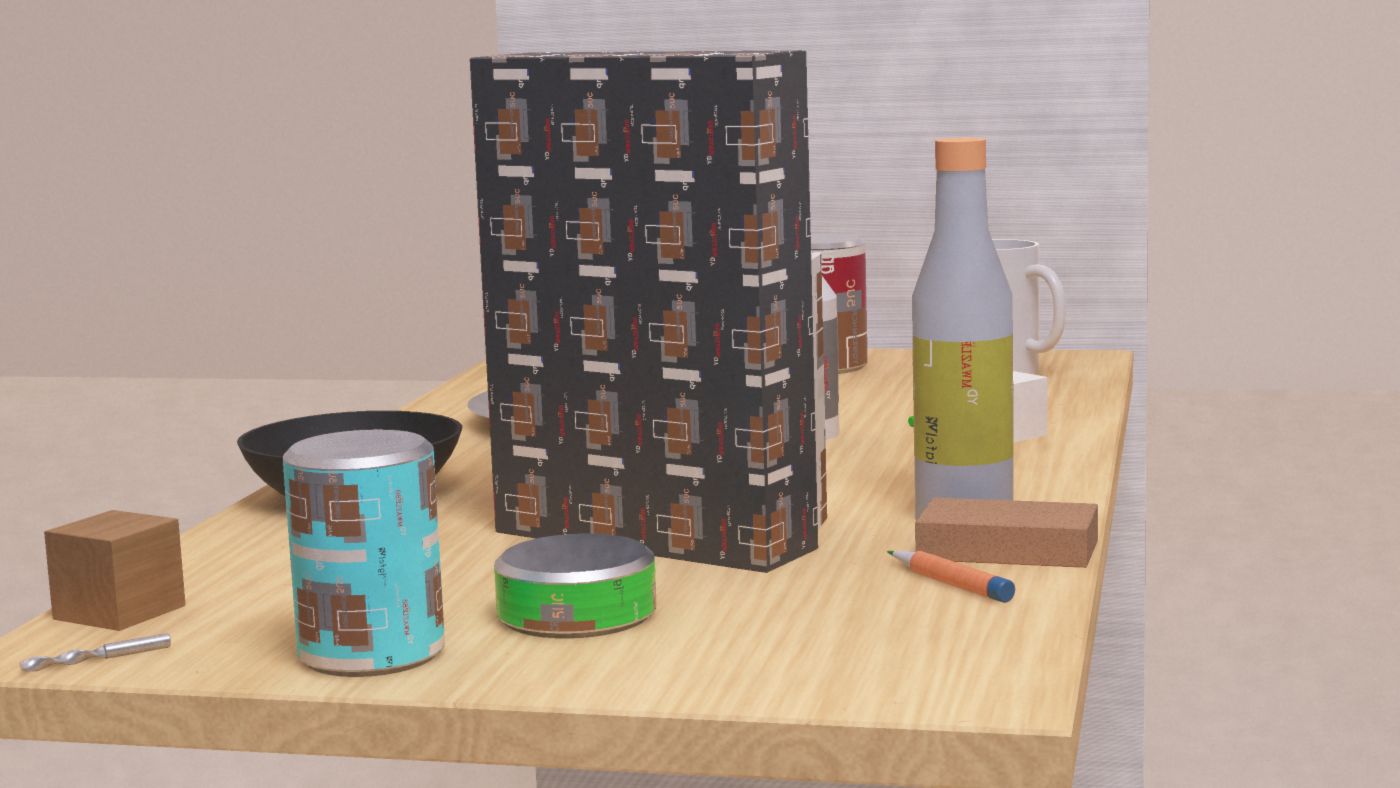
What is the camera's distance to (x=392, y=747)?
1017 millimetres

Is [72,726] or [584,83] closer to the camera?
[72,726]

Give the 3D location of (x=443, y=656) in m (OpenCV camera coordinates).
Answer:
(-0.129, 0.132, 1.076)

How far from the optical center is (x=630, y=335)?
4.021 ft

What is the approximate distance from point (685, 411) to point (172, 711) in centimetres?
33.6

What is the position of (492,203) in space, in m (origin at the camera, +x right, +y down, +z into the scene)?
(-0.123, -0.113, 1.265)

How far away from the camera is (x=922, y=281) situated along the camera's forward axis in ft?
4.165

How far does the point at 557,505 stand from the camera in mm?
1279

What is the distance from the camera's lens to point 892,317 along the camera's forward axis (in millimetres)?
1934

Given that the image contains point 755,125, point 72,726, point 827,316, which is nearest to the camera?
point 72,726

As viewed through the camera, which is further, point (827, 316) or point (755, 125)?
point (827, 316)

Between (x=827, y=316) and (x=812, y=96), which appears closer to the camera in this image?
(x=827, y=316)

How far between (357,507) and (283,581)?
0.213m

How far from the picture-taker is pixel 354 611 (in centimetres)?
103.8

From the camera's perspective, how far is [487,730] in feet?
3.294

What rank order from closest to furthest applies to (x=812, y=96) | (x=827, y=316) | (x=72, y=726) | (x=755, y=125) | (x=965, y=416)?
(x=72, y=726)
(x=755, y=125)
(x=965, y=416)
(x=827, y=316)
(x=812, y=96)

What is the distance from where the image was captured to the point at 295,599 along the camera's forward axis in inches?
41.70

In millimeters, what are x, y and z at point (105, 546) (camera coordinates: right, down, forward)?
(-315, 81, 1130)

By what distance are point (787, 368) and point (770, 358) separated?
20mm

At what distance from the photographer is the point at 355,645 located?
1042 millimetres

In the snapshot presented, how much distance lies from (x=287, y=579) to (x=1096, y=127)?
0.926m

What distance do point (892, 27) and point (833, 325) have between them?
17.88 inches

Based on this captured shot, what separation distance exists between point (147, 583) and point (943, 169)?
1.675 feet
